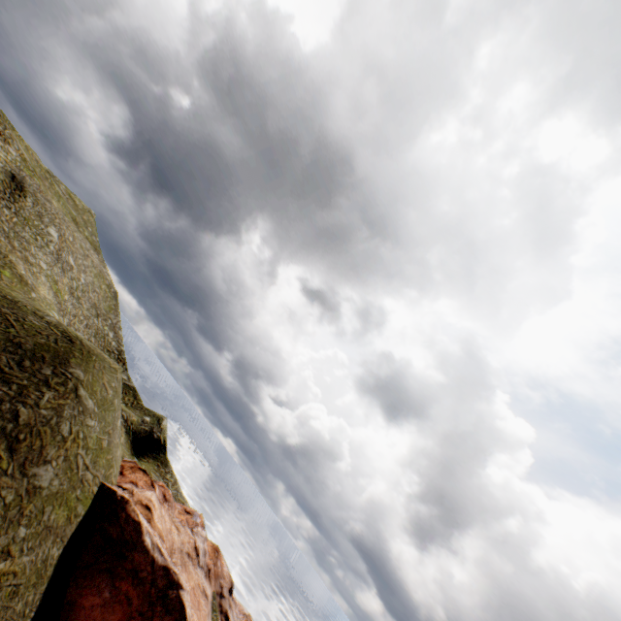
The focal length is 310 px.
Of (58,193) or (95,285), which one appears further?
(58,193)

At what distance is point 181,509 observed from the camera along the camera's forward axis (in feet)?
115

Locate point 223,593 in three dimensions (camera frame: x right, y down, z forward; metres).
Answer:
(-9.84, 32.05, 35.19)

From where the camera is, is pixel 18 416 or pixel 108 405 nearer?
pixel 18 416

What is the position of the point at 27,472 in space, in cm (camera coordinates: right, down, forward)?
(-1635, 934, 1795)

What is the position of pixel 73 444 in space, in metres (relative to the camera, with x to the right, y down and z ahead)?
(-16.07, 9.10, 21.03)

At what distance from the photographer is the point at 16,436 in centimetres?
1805

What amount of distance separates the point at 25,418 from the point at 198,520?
23756 mm

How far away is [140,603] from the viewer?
805 inches

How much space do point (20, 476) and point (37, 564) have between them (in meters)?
4.99

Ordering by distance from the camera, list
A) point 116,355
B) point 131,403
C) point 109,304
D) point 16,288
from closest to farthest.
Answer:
point 16,288, point 131,403, point 116,355, point 109,304

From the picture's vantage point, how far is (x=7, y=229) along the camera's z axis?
1337 inches

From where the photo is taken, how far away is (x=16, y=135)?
50.0m

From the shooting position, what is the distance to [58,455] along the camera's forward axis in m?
19.8

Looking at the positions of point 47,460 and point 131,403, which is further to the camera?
point 131,403

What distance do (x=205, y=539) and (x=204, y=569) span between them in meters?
2.77

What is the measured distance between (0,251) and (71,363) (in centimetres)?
1716

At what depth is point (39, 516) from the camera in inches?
706

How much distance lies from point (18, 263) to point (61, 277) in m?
10.4

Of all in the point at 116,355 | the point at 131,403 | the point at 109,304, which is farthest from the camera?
the point at 109,304

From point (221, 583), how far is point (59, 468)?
26889mm

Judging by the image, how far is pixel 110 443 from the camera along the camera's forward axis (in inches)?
986

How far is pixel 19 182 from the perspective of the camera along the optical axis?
137 ft
